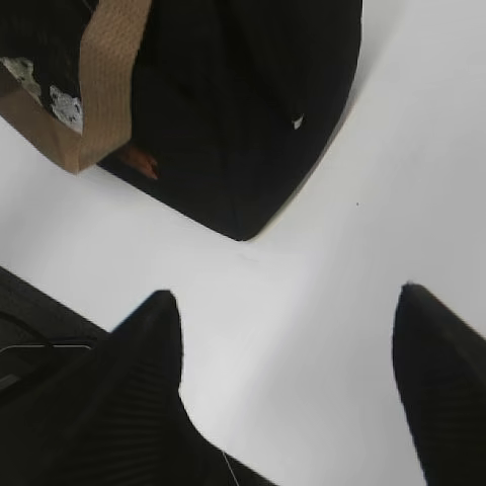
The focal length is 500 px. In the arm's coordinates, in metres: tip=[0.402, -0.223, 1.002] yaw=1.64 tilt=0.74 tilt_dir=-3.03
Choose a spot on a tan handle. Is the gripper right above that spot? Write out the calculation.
Tan handle: at (112, 37)
Going straight down, the gripper lands at: (296, 364)
Gap right in the image: about -0.077 m
Gap up in the image: about 0.134 m
Image right, in the arm's axes = (cos(yaw), sin(yaw)) = (cos(1.64), sin(1.64)) = (-0.069, 0.998)
Image up, in the arm's axes = (-sin(yaw), cos(yaw)) = (-0.998, -0.069)
Move = gap right * image right + gap up * image up = -0.077 * (-0.069, 0.998) + 0.134 * (-0.998, -0.069) = (-0.128, -0.086) m
New position = tip + move = (0.402, -0.223) + (-0.128, -0.086) = (0.274, -0.309) m
Length of the move = sqrt((-0.128)^2 + (-0.086)^2) = 0.154 m
Lined up (within 0.02 m)? 0.154 >= 0.02, so no
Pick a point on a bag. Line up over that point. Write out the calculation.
Bag: at (241, 85)
Going straight down, the gripper lands at: (296, 364)
Gap right in the image: about -0.023 m
Gap up in the image: about 0.123 m
Image right, in the arm's axes = (cos(yaw), sin(yaw)) = (cos(1.64), sin(1.64)) = (-0.069, 0.998)
Image up, in the arm's axes = (-sin(yaw), cos(yaw)) = (-0.998, -0.069)
Move = gap right * image right + gap up * image up = -0.023 * (-0.069, 0.998) + 0.123 * (-0.998, -0.069) = (-0.121, -0.031) m
New position = tip + move = (0.402, -0.223) + (-0.121, -0.031) = (0.281, -0.254) m
Length of the move = sqrt((-0.121)^2 + (-0.031)^2) = 0.125 m
Already lined up (within 0.02 m)? 0.125 >= 0.02, so no
